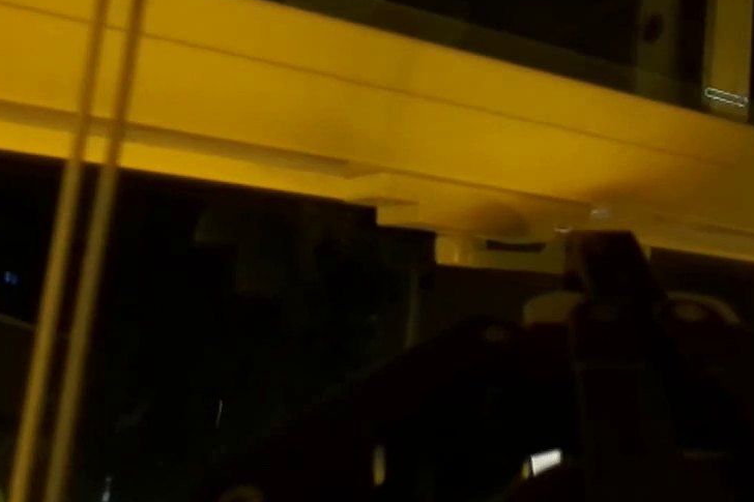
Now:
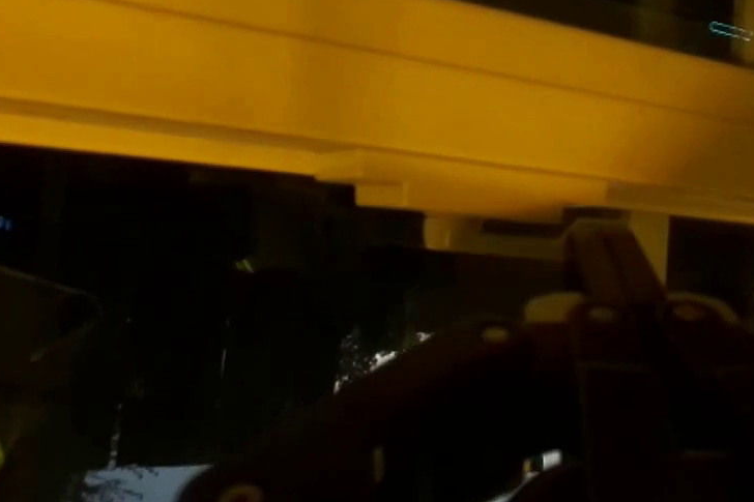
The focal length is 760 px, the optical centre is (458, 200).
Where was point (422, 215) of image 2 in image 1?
[434, 234]
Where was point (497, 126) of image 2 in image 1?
[505, 157]
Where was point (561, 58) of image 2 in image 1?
[563, 99]
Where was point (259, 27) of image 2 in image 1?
[300, 64]
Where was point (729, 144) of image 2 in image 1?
[716, 181]
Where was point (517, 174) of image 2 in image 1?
[522, 201]
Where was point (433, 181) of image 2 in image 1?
[447, 205]
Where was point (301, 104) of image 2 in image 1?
[334, 131]
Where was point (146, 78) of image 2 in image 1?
[203, 104]
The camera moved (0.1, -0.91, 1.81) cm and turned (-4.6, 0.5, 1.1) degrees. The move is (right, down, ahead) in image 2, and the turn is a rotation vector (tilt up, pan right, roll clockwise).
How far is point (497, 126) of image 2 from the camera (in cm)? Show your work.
Match in image 1: (505, 157)
Lens distortion: small
Without the rotation = (505, 157) rotated by (4.6, -0.5, -1.1) degrees = (497, 95)
Shift in y = 95 - 126 = -31 px
Pixels from centre = 95 - 200 = -105 px
Depth = (focal length × move down - pixels from centre × move ahead) / shift = (760 × (-0.91) - (-105) × 1.81) / (-31) = (-691.6 - (-190.05)) / (-31) = -501.55 / (-31) = 16.2 cm
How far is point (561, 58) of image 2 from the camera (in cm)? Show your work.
Match in image 1: (563, 99)
Lens distortion: small
Without the rotation = (563, 99) rotated by (4.6, -0.5, -1.1) degrees = (555, 34)
Shift in y = 34 - 58 = -24 px
Pixels from centre = 34 - 200 = -166 px
Depth = (focal length × move down - pixels from centre × move ahead) / shift = (760 × (-0.91) - (-166) × 1.81) / (-24) = (-691.6 - (-300.46)) / (-24) = -391.14 / (-24) = 16.3 cm
